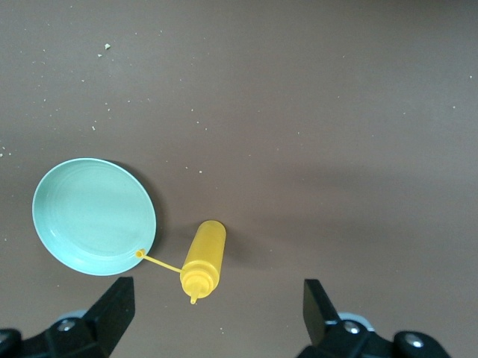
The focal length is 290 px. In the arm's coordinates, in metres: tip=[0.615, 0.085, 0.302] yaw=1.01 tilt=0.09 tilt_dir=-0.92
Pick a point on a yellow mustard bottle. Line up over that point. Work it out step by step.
Yellow mustard bottle: at (199, 275)
Spot straight below the gripper: (238, 179)
Error right in the image ≈ -0.042 m
Error up in the image ≈ -0.085 m
Image right, in the arm's axes = (cos(yaw), sin(yaw)) = (cos(1.01), sin(1.01)) = (0.532, 0.847)
Image up, in the arm's axes = (-sin(yaw), cos(yaw)) = (-0.847, 0.532)
Move = error right × image right + error up × image up = -0.042 × (0.532, 0.847) + (-0.085) × (-0.847, 0.532) = (0.050, -0.081) m
New position = tip + move = (0.615, 0.085) + (0.050, -0.081) = (0.665, 0.004) m
Distance to move = √(0.050² + (-0.081)²) = 0.095 m
Lined up to begin with (within 0.02 m)? 0.095 ≥ 0.02, so no
